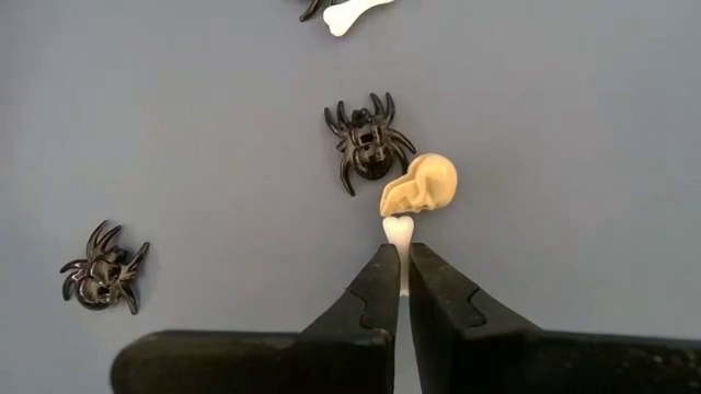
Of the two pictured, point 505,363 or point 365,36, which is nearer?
point 505,363

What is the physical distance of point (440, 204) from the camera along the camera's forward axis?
0.103m

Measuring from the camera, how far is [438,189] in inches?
3.97

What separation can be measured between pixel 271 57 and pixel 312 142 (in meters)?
0.031

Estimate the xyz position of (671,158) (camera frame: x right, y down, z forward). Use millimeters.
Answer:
(99, -13, 109)

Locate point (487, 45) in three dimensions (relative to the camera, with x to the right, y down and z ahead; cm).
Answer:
(4.3, -4.9, 11.2)

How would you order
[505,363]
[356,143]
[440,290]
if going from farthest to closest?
1. [356,143]
2. [440,290]
3. [505,363]

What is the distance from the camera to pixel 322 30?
0.114 metres

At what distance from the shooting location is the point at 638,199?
0.360ft

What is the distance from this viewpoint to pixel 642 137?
0.110 meters

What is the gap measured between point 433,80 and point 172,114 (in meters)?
0.085

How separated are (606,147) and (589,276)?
0.041m

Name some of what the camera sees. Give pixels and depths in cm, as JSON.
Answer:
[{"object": "small white bone", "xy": [397, 232], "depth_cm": 10.7}, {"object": "black spider", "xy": [367, 139], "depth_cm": 11.0}, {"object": "cream skull", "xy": [422, 183], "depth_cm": 10.0}]

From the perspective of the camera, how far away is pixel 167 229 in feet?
0.379

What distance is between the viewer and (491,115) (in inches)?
4.40

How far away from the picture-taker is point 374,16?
113 mm

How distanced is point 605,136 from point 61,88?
0.583ft
